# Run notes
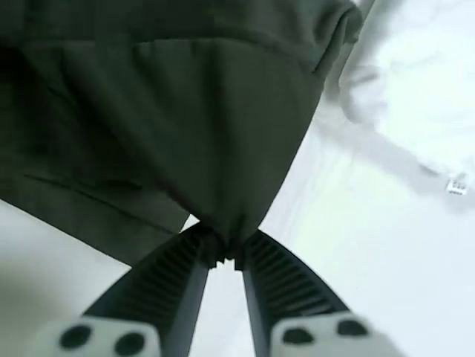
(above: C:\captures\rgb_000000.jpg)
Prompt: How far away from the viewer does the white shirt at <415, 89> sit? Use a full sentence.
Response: Seen from the camera, the white shirt at <415, 89> lies at a depth of 0.186 m.

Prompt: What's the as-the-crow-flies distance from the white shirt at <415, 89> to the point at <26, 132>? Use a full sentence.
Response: Measured in 3D, the distance from the white shirt at <415, 89> to the point at <26, 132> is 0.210 m.

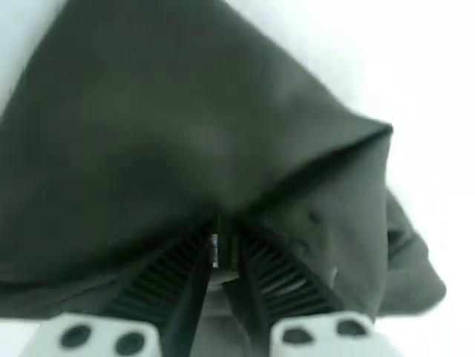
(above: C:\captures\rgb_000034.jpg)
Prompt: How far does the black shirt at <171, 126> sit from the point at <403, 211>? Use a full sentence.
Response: Measured point to point, the point at <403, 211> and the black shirt at <171, 126> are 0.101 m apart.

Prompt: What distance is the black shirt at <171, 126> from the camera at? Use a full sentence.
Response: Relative to the camera, the black shirt at <171, 126> sits at a depth of 0.124 m.

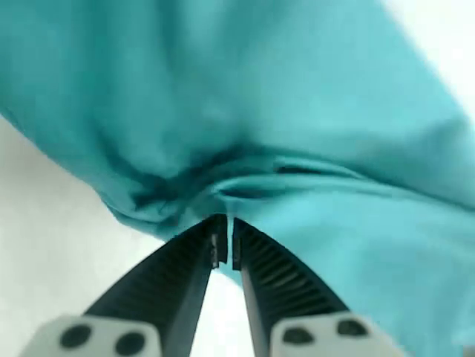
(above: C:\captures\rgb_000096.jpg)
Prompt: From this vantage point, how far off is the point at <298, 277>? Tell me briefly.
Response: The depth of the point at <298, 277> is 0.096 m.

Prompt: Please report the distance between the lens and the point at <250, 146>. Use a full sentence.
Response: The point at <250, 146> has a depth from the camera of 0.154 m.

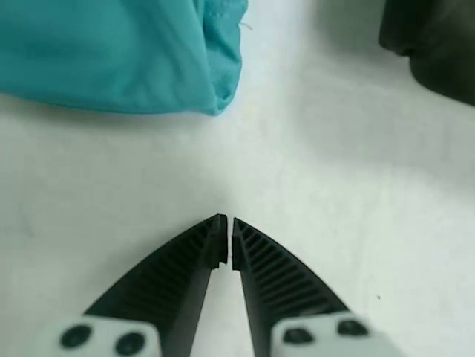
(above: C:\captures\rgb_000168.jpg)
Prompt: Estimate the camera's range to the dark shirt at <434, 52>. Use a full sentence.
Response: The camera sees the dark shirt at <434, 52> at a depth of 0.089 m.

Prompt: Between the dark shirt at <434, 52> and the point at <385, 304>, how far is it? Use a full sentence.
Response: From the point at <385, 304> to the dark shirt at <434, 52> it is 0.096 m.

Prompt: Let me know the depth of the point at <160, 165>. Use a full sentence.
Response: The point at <160, 165> has a depth from the camera of 0.122 m.

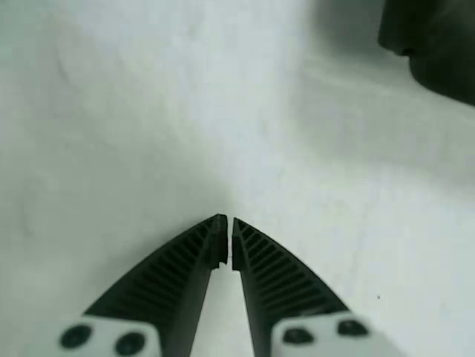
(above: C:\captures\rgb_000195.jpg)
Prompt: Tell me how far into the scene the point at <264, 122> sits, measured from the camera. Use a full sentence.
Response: The point at <264, 122> appears at a camera distance of 0.126 m.

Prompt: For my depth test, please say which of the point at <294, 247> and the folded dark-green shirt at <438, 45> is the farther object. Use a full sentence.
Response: Between the folded dark-green shirt at <438, 45> and the point at <294, 247>, the one that lies farther from the camera is the point at <294, 247>.

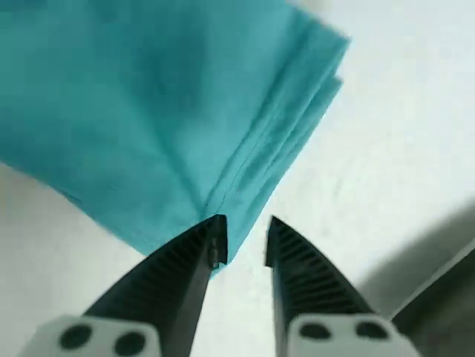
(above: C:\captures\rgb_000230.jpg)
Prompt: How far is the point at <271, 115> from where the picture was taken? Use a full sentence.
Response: From the viewpoint of this photo, the point at <271, 115> is 0.191 m away.

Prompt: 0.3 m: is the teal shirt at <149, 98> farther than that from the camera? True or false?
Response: false

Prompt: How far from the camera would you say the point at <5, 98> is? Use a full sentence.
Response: Relative to the camera, the point at <5, 98> sits at a depth of 0.182 m.

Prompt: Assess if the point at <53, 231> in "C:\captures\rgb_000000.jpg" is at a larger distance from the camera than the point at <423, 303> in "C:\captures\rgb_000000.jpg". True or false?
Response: false

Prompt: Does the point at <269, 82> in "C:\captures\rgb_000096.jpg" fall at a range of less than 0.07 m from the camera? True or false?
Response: false

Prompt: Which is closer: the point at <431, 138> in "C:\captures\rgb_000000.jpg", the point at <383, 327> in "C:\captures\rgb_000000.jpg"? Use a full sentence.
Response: Of the point at <383, 327> in "C:\captures\rgb_000000.jpg" and the point at <431, 138> in "C:\captures\rgb_000000.jpg", the one nearer the lens is the point at <431, 138> in "C:\captures\rgb_000000.jpg".

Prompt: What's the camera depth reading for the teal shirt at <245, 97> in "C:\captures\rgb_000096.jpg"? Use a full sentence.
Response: Along the camera's viewing axis, the teal shirt at <245, 97> in "C:\captures\rgb_000096.jpg" is 0.145 m out.

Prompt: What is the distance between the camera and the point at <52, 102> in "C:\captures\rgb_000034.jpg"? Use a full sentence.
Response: Relative to the camera, the point at <52, 102> in "C:\captures\rgb_000034.jpg" sits at a depth of 0.120 m.

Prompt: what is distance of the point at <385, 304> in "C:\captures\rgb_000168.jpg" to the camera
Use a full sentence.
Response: The point at <385, 304> in "C:\captures\rgb_000168.jpg" lies at roughly 0.135 m from the camera.

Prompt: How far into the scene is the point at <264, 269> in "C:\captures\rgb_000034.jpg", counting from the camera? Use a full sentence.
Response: The z-distance from the camera to the point at <264, 269> in "C:\captures\rgb_000034.jpg" is 0.098 m.

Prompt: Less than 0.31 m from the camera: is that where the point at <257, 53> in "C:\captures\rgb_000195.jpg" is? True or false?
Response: true

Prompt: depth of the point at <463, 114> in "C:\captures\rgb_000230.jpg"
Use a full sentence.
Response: From where the picture was taken, the point at <463, 114> in "C:\captures\rgb_000230.jpg" is about 0.202 m away.

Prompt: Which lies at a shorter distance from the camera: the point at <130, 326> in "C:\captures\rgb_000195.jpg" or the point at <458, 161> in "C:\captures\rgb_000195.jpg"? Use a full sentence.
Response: Looking at the point at <130, 326> in "C:\captures\rgb_000195.jpg" and the point at <458, 161> in "C:\captures\rgb_000195.jpg", the camera sits closer to the point at <130, 326> in "C:\captures\rgb_000195.jpg".

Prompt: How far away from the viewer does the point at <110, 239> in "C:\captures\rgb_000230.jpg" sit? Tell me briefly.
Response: The point at <110, 239> in "C:\captures\rgb_000230.jpg" sits 0.207 m from the camera.

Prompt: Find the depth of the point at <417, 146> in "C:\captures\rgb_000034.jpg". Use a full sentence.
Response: Looking through the camera, the point at <417, 146> in "C:\captures\rgb_000034.jpg" is about 0.130 m away.

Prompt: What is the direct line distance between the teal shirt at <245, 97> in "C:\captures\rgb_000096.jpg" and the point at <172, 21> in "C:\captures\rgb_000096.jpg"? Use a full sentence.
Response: Measured in 3D, the distance from the teal shirt at <245, 97> in "C:\captures\rgb_000096.jpg" to the point at <172, 21> in "C:\captures\rgb_000096.jpg" is 0.041 m.

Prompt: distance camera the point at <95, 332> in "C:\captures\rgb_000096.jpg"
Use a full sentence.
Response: The picture puts the point at <95, 332> in "C:\captures\rgb_000096.jpg" at a depth of 0.072 m.

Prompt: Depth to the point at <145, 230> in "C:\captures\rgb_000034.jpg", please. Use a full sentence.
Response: The point at <145, 230> in "C:\captures\rgb_000034.jpg" lies at roughly 0.134 m from the camera.

